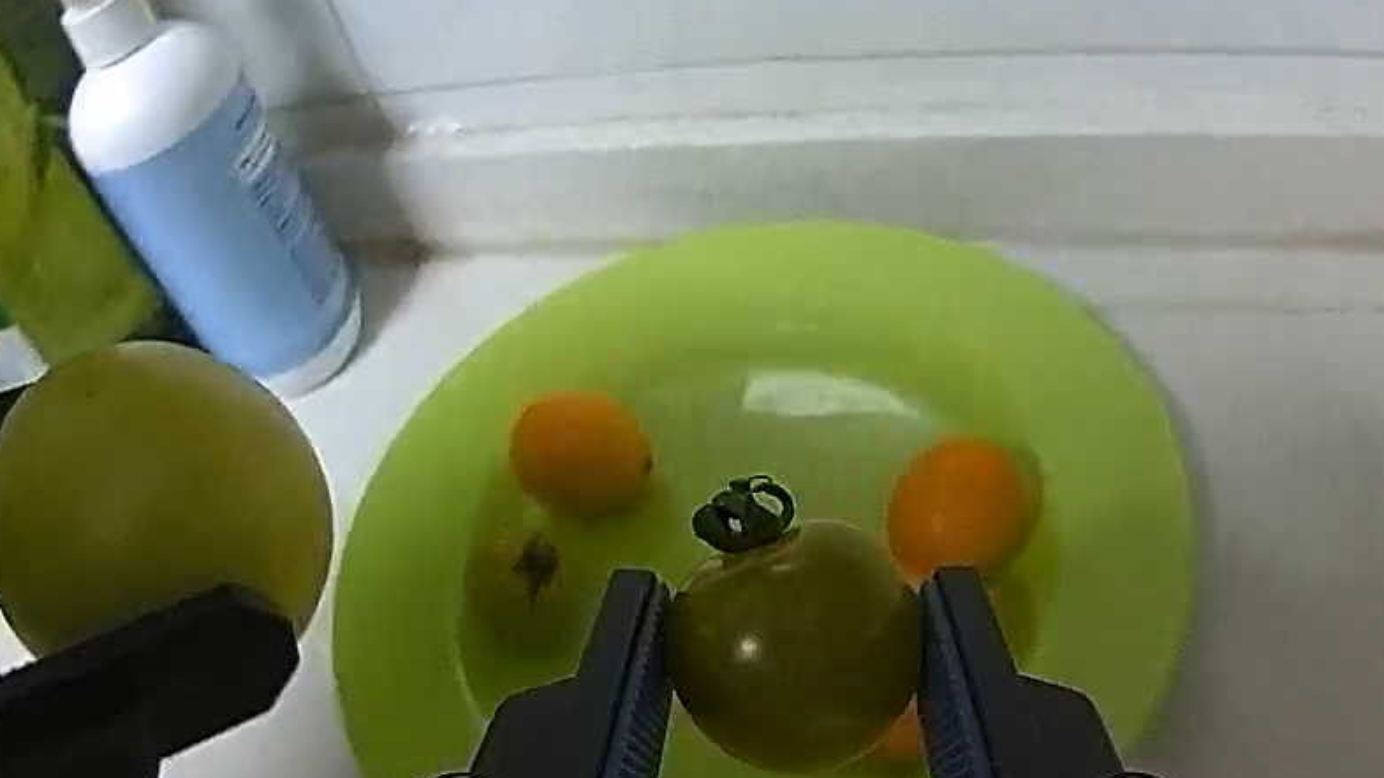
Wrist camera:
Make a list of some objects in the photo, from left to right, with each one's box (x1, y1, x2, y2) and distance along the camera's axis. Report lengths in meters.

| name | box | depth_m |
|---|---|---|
| small yellow fruit | [465, 517, 595, 651] | 0.255 |
| small orange fruit | [509, 391, 653, 517] | 0.279 |
| small orange fruit | [887, 437, 1037, 581] | 0.247 |
| small yellow fruit | [984, 574, 1041, 667] | 0.249 |

